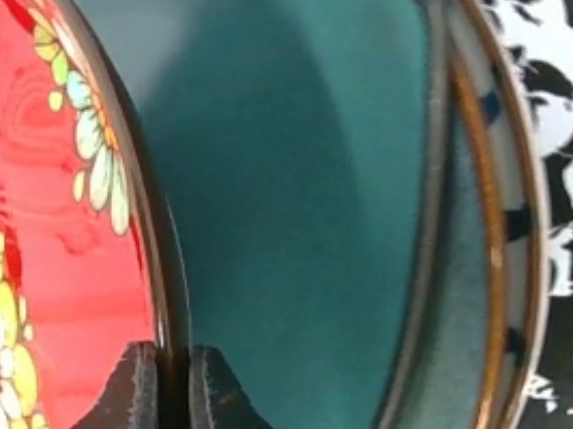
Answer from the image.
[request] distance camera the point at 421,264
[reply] 16.5 centimetres
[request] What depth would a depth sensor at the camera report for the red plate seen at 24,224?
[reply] 20.7 centimetres
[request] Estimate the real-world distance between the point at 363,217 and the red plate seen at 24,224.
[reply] 8.8 centimetres
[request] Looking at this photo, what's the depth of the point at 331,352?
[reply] 18.1 centimetres
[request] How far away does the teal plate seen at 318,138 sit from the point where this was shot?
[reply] 17.9 centimetres
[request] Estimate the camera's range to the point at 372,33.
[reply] 16.6 centimetres
